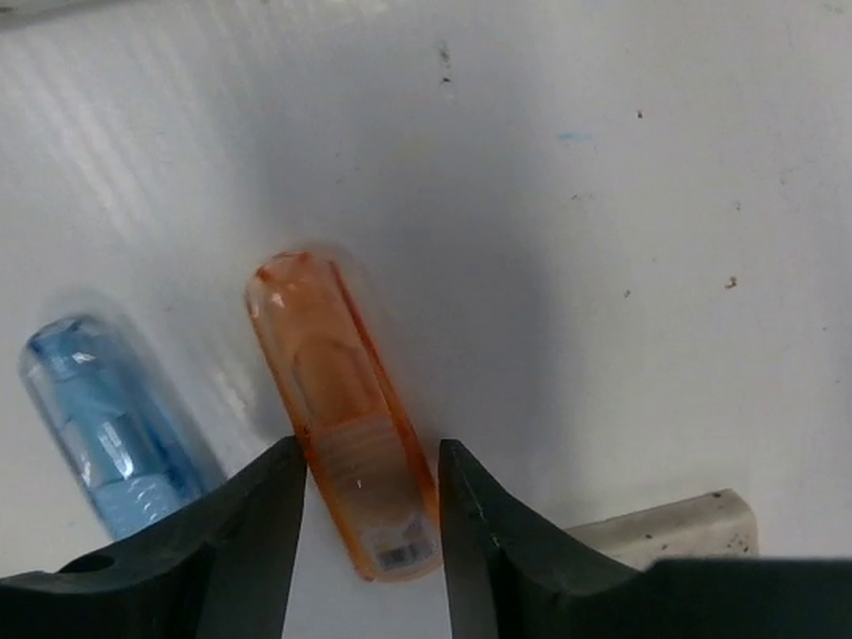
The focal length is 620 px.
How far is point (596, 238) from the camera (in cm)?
12.9
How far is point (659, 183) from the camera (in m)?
0.124
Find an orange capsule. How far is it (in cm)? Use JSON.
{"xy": [356, 433], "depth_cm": 13.5}
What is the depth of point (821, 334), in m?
0.140
